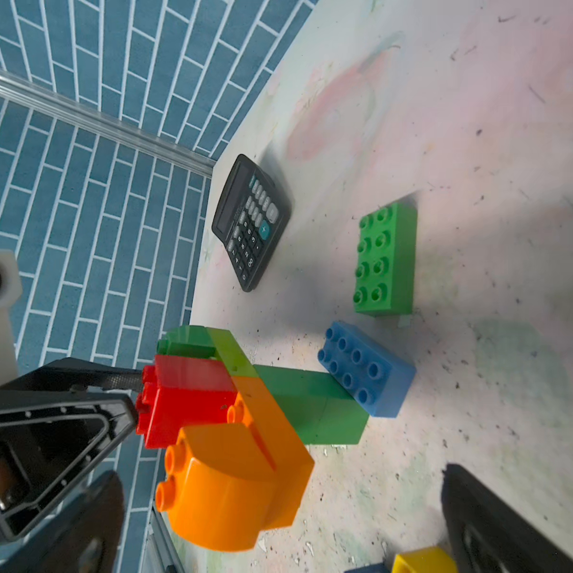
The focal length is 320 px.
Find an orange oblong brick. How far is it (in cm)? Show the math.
Pixel: (217, 492)
Edges: (166, 472), (274, 498)
Size in the image = √((274 - 166)² + (498 - 472)²) = 111 px
Real size ≈ 4.2 cm
Distance from the camera = focal length · real size / size in the image = 320 · 4.2 / 111 = 12.1 cm
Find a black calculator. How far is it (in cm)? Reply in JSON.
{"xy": [255, 209], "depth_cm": 41.8}
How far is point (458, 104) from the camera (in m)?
0.202
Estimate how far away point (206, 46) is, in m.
0.543
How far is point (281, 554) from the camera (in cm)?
26.7
